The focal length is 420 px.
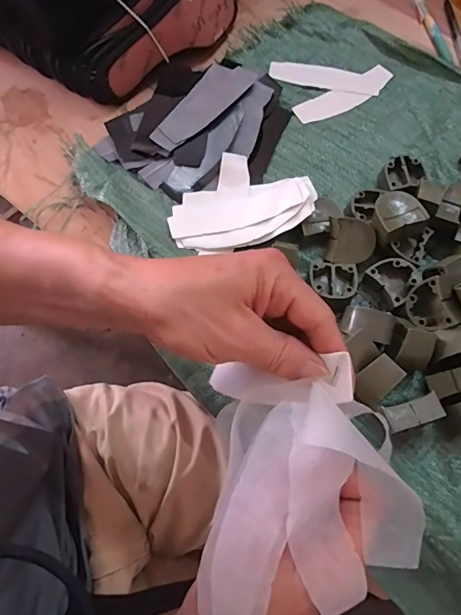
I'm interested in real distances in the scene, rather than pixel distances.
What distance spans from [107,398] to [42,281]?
9.52 inches

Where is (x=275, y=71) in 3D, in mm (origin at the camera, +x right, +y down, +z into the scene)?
(56, -291, 517)

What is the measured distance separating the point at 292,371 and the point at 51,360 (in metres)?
1.028

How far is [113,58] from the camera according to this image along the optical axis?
476 mm

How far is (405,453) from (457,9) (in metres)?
0.591

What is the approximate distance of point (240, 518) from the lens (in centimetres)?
22.8

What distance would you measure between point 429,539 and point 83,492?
11.69 inches

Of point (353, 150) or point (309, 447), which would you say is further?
point (353, 150)

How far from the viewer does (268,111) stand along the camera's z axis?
499mm

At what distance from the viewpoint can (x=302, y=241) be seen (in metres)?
0.422

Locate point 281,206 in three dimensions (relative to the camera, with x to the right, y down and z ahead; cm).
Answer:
(5.1, -10.1, 42.1)

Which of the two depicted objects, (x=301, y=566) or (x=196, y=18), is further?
(x=196, y=18)

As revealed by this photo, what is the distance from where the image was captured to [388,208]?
0.390 metres

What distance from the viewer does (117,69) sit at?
481 millimetres

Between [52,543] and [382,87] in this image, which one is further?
[382,87]

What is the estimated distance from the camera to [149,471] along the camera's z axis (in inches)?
16.48

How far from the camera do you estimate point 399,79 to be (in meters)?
0.513

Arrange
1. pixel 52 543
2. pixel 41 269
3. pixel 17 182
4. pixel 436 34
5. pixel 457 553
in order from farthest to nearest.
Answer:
1. pixel 436 34
2. pixel 17 182
3. pixel 52 543
4. pixel 457 553
5. pixel 41 269

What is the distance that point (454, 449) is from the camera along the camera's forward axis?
356 millimetres

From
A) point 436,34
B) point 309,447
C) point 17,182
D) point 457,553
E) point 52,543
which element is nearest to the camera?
point 309,447

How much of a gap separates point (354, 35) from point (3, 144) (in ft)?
1.494

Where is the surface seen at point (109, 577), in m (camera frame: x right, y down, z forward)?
(-0.101, 0.227, 0.363)

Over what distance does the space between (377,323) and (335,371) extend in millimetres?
139
